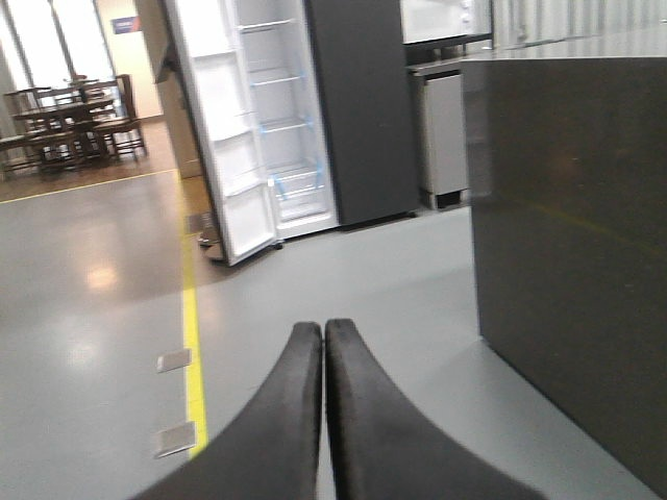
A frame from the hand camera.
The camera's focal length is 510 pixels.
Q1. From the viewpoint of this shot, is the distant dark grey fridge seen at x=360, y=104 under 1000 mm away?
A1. no

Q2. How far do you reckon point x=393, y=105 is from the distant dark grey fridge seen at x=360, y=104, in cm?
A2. approx. 18.9 cm

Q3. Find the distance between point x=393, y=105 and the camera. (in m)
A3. approx. 2.747 m

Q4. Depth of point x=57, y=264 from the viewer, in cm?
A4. approx. 317.4 cm

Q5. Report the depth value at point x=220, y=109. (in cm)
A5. approx. 239.0 cm

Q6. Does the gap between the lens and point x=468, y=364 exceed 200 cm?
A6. no

